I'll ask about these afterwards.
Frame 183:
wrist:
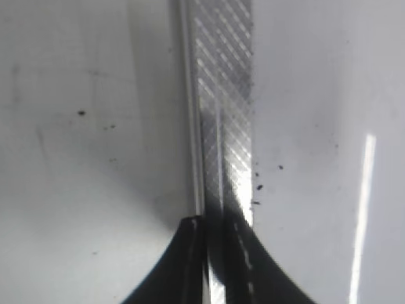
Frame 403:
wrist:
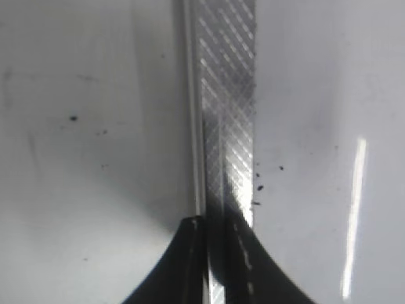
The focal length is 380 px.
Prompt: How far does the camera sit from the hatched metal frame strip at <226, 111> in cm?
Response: 10.3 cm

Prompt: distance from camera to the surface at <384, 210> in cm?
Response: 13.2 cm

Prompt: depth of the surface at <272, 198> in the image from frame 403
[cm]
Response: 12.1 cm

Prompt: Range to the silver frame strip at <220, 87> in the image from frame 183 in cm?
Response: 10.0 cm

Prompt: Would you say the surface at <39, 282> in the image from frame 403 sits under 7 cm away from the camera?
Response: no

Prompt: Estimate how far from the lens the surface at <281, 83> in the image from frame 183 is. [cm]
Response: 10.6 cm

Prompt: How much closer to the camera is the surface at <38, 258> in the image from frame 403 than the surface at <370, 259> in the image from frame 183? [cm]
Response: 2.5 cm

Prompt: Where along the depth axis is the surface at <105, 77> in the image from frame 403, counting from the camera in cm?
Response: 10.0 cm

